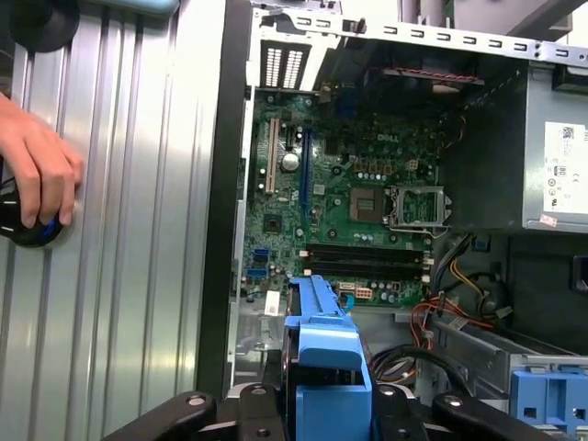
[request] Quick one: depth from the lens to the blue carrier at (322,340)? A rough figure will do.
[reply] 11 cm
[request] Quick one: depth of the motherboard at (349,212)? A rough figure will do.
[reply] 43 cm
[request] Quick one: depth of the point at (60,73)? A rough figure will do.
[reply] 42 cm
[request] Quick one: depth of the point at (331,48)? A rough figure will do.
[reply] 33 cm
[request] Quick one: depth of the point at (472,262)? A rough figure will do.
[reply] 46 cm
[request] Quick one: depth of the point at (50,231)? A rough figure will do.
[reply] 39 cm
